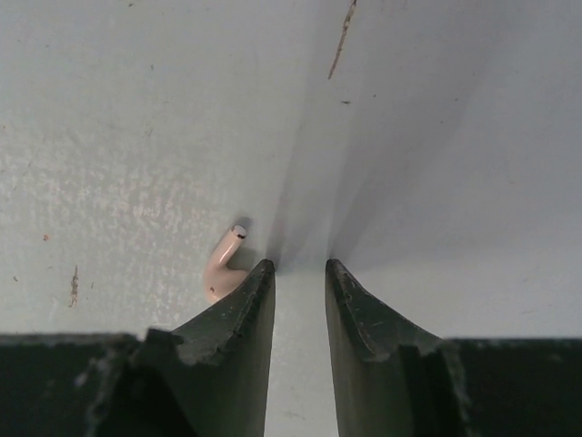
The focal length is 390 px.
Work out which of pixel (356, 196) and pixel (503, 46) is closer to the camera.
[A] pixel (503, 46)
[B] pixel (356, 196)
=> A
Work out which of pixel (361, 373) and pixel (264, 248) is closer to the camera.
[A] pixel (361, 373)
[B] pixel (264, 248)
=> A
Work out which of pixel (366, 194) and pixel (25, 321) is closer to the camera.
[A] pixel (25, 321)
[B] pixel (366, 194)
=> B
